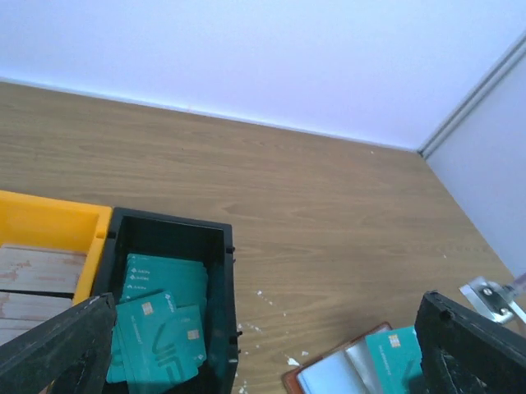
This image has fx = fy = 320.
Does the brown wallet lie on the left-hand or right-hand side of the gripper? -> Right.
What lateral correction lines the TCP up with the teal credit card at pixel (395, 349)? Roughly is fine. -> Right: 5 inches.
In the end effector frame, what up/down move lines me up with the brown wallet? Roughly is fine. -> Down: 10 inches.
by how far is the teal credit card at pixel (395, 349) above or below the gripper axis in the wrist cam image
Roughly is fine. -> Down: 8 inches.
